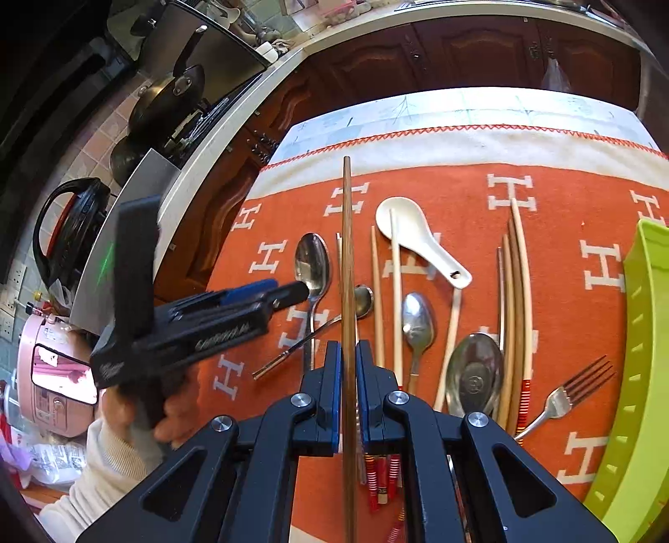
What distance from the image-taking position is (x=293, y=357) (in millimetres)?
200

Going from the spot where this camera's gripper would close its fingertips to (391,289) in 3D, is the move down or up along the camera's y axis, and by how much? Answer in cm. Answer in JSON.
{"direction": "up", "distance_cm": 3.5}

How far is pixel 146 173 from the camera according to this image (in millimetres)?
311

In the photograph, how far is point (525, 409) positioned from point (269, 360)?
0.648ft

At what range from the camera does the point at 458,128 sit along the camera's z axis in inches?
8.46

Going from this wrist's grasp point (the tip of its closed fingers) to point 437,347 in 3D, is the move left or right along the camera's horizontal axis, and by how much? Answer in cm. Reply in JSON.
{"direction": "right", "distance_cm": 5.8}

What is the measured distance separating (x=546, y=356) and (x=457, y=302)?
0.070 metres

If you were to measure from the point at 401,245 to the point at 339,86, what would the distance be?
2.688 ft

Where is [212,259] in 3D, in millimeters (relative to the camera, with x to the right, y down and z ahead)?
(-244, -51, 427)

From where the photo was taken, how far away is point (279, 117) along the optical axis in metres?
0.507

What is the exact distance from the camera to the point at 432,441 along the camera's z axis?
59 millimetres

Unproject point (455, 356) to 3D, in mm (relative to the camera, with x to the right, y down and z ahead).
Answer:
(65, 41, 138)

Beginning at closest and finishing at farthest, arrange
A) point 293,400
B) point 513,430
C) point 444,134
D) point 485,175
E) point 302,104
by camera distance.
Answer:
point 293,400 → point 513,430 → point 485,175 → point 444,134 → point 302,104

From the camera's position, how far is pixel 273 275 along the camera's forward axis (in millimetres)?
249

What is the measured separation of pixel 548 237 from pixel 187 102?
79.5cm

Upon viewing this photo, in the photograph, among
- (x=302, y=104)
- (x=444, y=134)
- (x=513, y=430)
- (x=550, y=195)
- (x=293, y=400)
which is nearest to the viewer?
(x=293, y=400)

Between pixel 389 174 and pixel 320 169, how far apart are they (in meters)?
0.096

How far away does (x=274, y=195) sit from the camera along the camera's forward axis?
310 millimetres

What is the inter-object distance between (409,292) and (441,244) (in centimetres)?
4.4

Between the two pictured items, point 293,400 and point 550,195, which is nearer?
point 293,400

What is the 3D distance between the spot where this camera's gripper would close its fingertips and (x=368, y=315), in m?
0.058

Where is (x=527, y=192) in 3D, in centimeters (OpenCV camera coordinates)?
(14.6, -7.6, 15.7)

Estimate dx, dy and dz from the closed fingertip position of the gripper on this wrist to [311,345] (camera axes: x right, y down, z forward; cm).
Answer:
(-2.6, 0.9, 6.5)

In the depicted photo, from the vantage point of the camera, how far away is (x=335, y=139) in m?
0.304

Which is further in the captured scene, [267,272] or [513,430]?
[267,272]

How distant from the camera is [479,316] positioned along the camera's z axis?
0.483 ft
